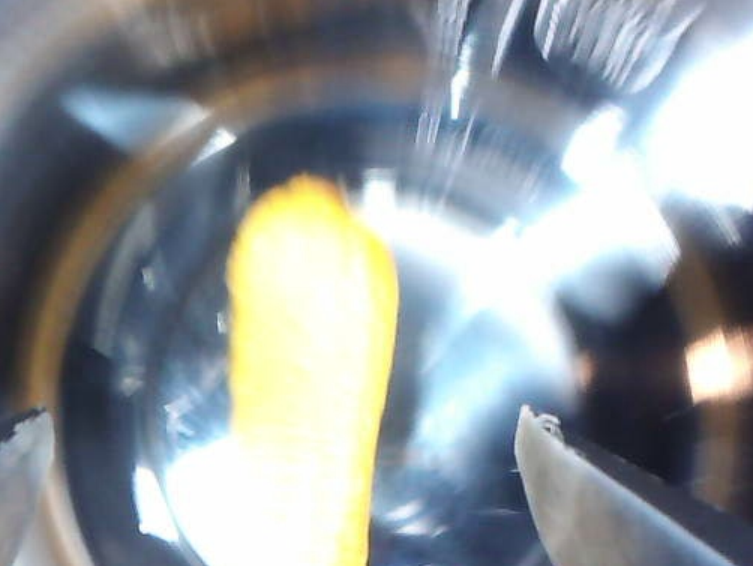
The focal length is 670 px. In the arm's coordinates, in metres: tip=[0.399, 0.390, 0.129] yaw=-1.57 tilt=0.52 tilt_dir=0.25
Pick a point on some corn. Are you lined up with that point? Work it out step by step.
Corn: pixel (309, 406)
Where the gripper would land: (316, 418)
Error right in the image ≈ -0.002 m
Error up in the image ≈ 0.003 m
Image right, in the arm's axes = (cos(yaw), sin(yaw)) = (cos(-1.57), sin(-1.57)) = (0.001, -1.000)
Image up, in the arm's axes = (-sin(yaw), cos(yaw)) = (1.000, 0.001)
Move = error right × image right + error up × image up = -0.002 × (0.001, -1.000) + 0.003 × (1.000, 0.001) = (0.003, 0.002) m
Goal = tip + move = (0.399, 0.390) + (0.003, 0.002) = (0.402, 0.392) m
Length of the move = √(0.003² + 0.002²) = 0.004 m
Lined up (within 0.02 m)? 0.004 < 0.02, so yes
